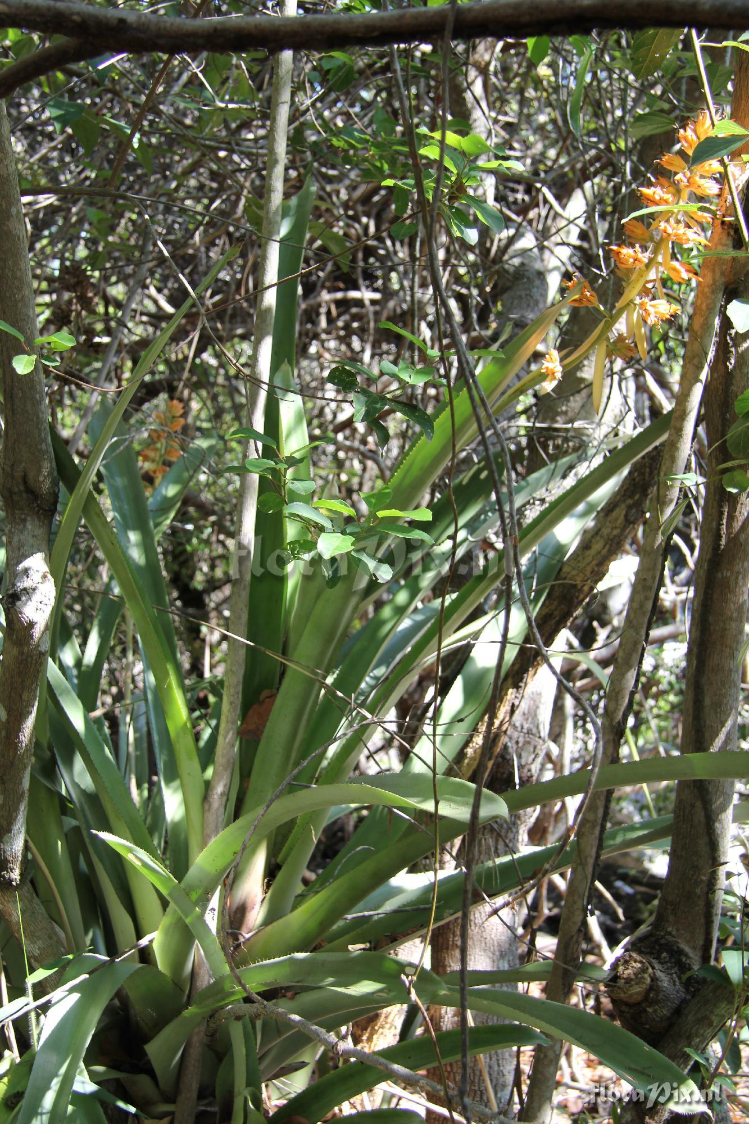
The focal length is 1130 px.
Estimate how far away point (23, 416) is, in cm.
121.2
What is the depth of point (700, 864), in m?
1.30
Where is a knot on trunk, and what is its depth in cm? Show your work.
Position in the image: (651, 984)
Edge pixels: (634, 1033), (668, 936)
Apparent span = √((668 − 634)² + (1033 − 936)²) = 103 px
Physical span ≈ 11.4 cm
Depth = focal length × physical span ÷ apparent span = 1130 × 11.4 ÷ 103 = 125.1 cm
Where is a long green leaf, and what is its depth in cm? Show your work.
Position in the image: (153, 654)
Edge pixels: (55, 435), (200, 846)
Apparent span = √((200 − 55)² + (846 − 435)²) = 436 px
Physical span ≈ 52.9 cm
Depth = focal length × physical span ÷ apparent span = 1130 × 52.9 ÷ 436 = 137.1 cm
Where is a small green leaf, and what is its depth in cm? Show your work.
Position in the image: (578, 92)
Edge pixels: (575, 135), (588, 47)
Apparent span = √((588 − 575)² + (135 − 47)²) = 89 px
Physical span ≈ 12.0 cm
Depth = focal length × physical span ÷ apparent span = 1130 × 12.0 ÷ 89 = 152.4 cm
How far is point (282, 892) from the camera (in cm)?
144.3
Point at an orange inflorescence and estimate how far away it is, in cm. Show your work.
Position in the image: (657, 246)
Edge pixels: (549, 388), (713, 127)
Apparent span = √((713 − 549)² + (388 − 127)²) = 308 px
Physical span ≈ 32.2 cm
Depth = focal length × physical span ÷ apparent span = 1130 × 32.2 ÷ 308 = 118.1 cm
